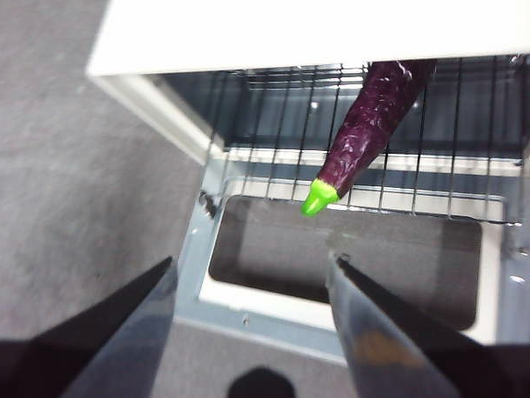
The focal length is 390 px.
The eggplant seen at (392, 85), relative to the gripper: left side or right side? Right!
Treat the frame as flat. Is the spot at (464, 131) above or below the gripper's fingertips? In the frame, the spot at (464, 131) is above the gripper's fingertips.
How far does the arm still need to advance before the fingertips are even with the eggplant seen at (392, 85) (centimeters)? Around 16 centimeters forward.
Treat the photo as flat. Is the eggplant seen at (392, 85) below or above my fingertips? The eggplant seen at (392, 85) appears above the fingertips in the photo.
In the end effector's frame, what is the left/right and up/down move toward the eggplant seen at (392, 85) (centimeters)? Go 9 centimeters right and 4 centimeters up.
